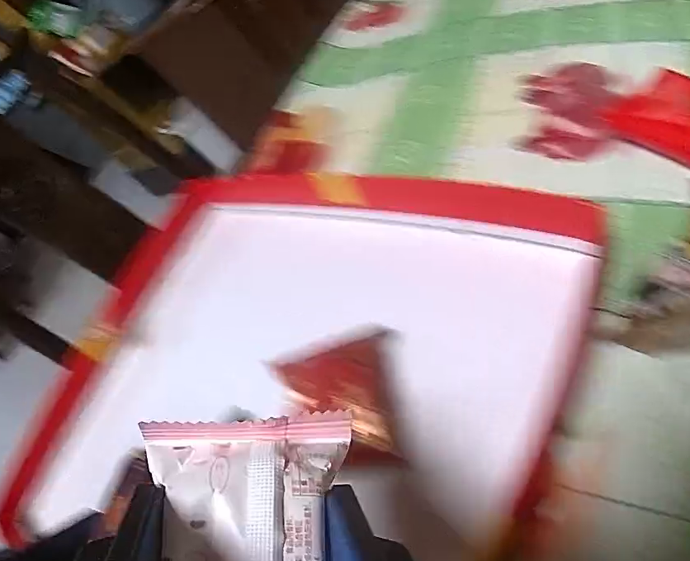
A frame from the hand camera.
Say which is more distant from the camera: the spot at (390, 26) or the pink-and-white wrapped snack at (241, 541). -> The spot at (390, 26), I'd say.
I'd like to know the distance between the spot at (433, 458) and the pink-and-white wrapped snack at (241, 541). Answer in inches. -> It's about 3.6 in.
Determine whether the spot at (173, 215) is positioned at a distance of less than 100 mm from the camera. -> no
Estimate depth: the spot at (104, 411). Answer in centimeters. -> Roughly 27.8 cm.
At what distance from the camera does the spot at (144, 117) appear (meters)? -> I'd estimate 1.978 m.
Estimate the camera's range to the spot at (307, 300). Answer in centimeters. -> The spot at (307, 300) sits about 24.8 cm away.
